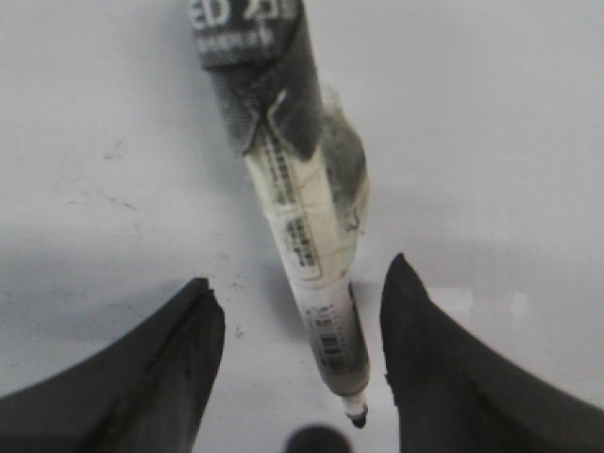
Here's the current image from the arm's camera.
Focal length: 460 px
lens-to-pixel column 161, row 221 distance (centimetres): 12.3
lens-to-pixel column 106, row 384 distance (centimetres): 6.6
lens-to-pixel column 279, row 375 distance (centimetres): 14.5
